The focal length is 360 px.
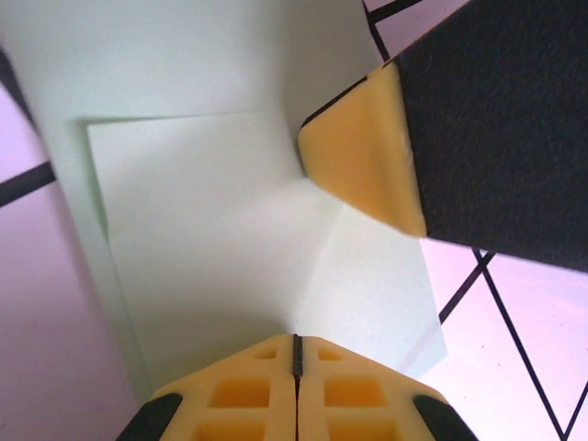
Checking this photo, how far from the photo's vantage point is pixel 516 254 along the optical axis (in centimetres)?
6.8

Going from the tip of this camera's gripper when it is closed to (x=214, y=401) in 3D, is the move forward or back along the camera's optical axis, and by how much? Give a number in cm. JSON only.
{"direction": "back", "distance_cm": 2.7}

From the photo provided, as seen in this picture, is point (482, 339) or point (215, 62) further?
point (482, 339)

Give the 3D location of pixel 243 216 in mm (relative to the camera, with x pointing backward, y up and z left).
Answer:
(-92, 2, 12)

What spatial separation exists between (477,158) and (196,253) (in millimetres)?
62

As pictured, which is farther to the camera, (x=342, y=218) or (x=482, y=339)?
(x=482, y=339)

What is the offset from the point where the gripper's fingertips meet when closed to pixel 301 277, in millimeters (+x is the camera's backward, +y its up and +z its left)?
(-6, 19, -1)

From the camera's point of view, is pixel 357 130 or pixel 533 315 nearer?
pixel 357 130

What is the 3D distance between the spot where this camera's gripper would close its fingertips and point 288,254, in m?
0.03

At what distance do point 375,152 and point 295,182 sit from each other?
3.2 centimetres

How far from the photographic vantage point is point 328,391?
7.0 centimetres

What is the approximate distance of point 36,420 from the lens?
6.8cm

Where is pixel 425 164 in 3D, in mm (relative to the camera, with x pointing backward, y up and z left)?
(-67, 11, -25)

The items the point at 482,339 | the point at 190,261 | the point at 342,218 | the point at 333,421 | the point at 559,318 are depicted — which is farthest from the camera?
the point at 559,318

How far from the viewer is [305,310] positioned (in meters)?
0.10

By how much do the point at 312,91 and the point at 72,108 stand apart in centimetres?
6.2

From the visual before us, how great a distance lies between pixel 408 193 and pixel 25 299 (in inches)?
3.01

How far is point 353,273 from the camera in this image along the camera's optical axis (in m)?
0.11

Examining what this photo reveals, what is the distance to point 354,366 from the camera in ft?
0.24

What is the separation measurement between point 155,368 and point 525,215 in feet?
0.26

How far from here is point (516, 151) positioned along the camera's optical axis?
0.197 ft

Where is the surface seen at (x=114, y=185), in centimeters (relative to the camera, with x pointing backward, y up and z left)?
(-7.8, 0.8, 3.8)

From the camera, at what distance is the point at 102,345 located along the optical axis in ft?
0.24

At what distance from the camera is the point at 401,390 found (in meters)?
0.07

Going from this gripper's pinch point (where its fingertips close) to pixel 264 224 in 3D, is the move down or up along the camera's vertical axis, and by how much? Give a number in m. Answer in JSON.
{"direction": "up", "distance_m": 0.034}

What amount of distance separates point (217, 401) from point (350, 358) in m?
0.03

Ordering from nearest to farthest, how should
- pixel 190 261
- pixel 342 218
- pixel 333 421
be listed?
pixel 333 421 → pixel 190 261 → pixel 342 218
